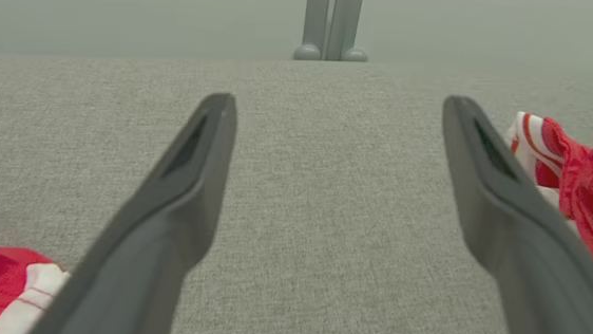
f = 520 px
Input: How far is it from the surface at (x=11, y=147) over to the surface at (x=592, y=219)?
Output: ~30.6 cm
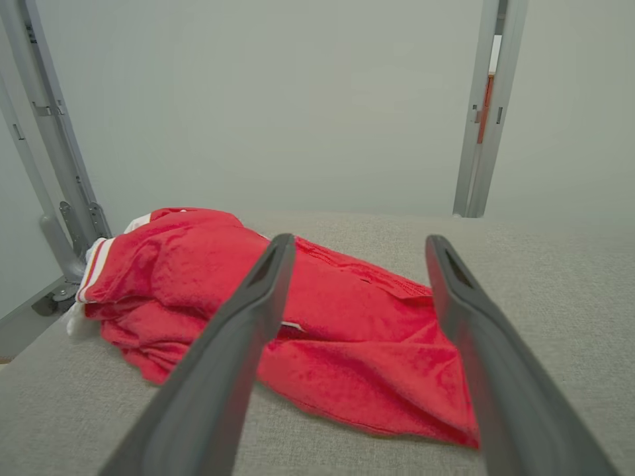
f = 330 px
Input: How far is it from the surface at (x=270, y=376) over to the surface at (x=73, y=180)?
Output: ~96.5 cm
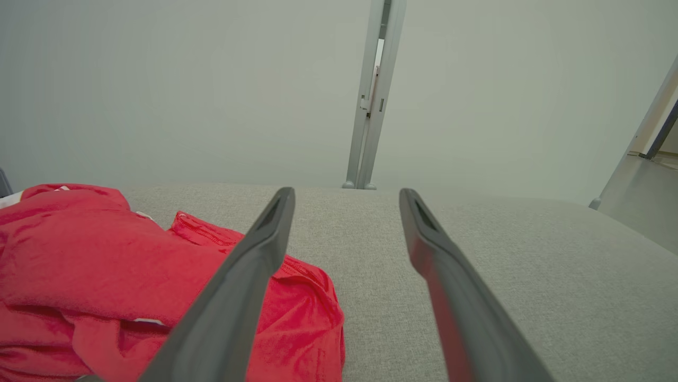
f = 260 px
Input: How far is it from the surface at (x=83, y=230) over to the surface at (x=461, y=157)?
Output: ~87.2 cm
